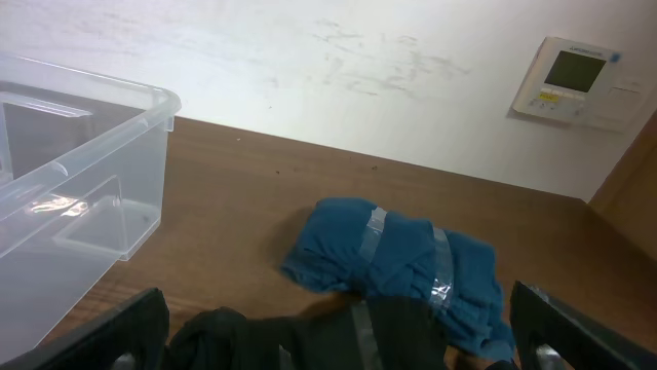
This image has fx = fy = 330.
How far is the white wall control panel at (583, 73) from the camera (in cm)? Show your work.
Real size ~ 12.4 cm
Opposite edges: (573, 122), (590, 46)
Size in pixels = sqrt((590 - 573)**2 + (122 - 46)**2) = 78 px
Distance from the camera = focal length * real size / size in pixels = 330 * 12.4 / 78 = 52.5 cm
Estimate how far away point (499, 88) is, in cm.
56.4
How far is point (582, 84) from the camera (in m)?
0.54
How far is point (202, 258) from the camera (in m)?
0.33
